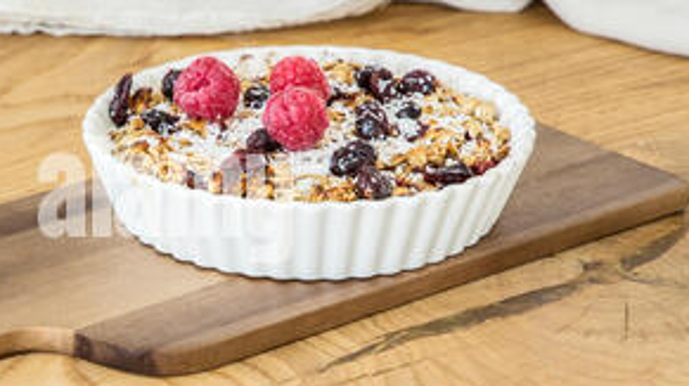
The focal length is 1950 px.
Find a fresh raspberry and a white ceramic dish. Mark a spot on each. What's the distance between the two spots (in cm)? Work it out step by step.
Fresh raspberry: at (207, 91), depth: about 58.5 cm
White ceramic dish: at (311, 223), depth: about 54.3 cm
Offset across the image: about 4.9 cm
Depth offset = 58.5 - 54.3 = 4.2 cm
Straight-line distance = sqrt(offset across the image^2 + depth offset^2) = sqrt(4.9^2 + 4.2^2) = 6.5 cm
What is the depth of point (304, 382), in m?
0.528
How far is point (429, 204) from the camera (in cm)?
54.8
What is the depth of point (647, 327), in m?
0.550
